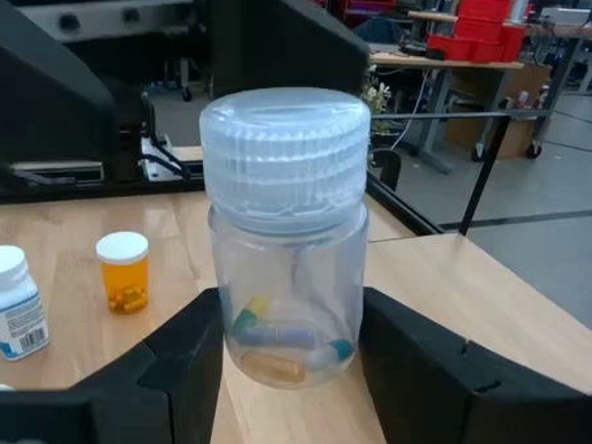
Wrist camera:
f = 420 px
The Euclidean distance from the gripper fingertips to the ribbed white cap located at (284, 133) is 2.0 inches.
